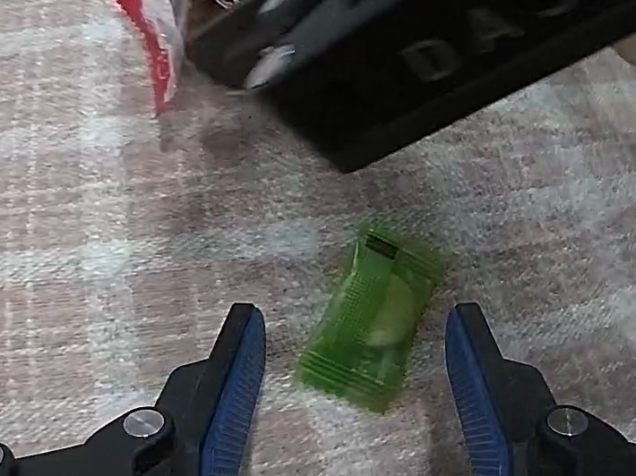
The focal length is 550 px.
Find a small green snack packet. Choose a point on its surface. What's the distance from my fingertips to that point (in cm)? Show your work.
Where the fingertips would meet: pixel (355, 319), depth ~ 13.1 cm
Small green snack packet: pixel (358, 350), depth ~ 12.8 cm
Forward = object depth - fingertip depth = 12.8 - 13.1 = -0.3 cm
Right of the fingertips ~ 0.1 cm
Down from the fingertips ~ 0.7 cm
Distance = sqrt(forward**2 + right**2 + down**2) = sqrt((-0.3)**2 + 0.1**2 + 0.7**2) = 0.8 cm
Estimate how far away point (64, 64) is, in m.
0.151
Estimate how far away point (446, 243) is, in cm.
15.2
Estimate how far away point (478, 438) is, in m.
0.088
